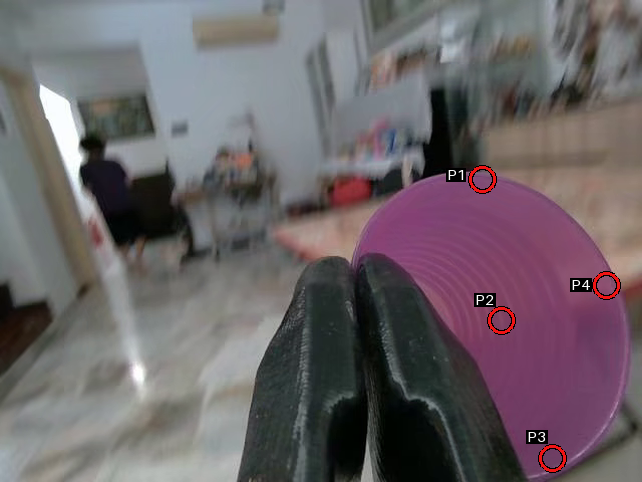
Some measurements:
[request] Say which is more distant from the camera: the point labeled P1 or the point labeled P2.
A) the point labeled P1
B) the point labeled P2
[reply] B)
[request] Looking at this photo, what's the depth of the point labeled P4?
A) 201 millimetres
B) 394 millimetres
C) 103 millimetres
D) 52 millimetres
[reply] C)
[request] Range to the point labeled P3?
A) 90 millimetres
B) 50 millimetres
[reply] A)
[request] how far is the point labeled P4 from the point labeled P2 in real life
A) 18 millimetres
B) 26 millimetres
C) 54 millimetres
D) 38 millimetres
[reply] D)
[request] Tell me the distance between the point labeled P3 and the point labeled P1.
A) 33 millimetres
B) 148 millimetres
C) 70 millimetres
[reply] C)
